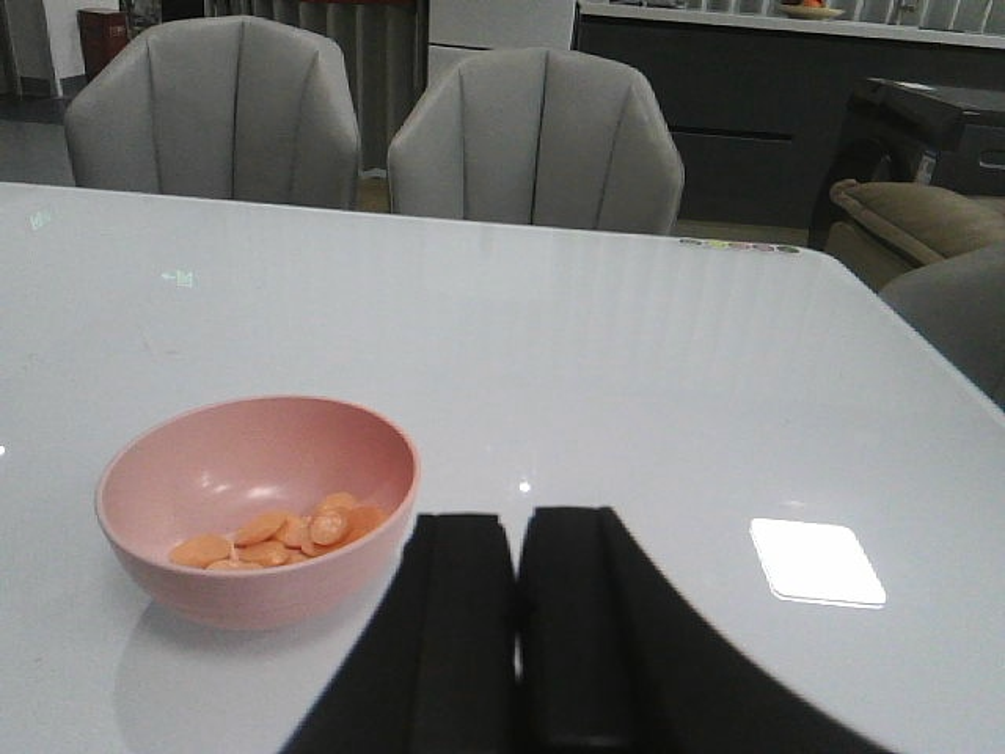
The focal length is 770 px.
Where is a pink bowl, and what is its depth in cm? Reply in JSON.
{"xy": [222, 464], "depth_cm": 38.3}
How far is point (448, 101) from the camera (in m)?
1.226
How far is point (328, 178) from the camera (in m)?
1.246
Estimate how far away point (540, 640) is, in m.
0.093
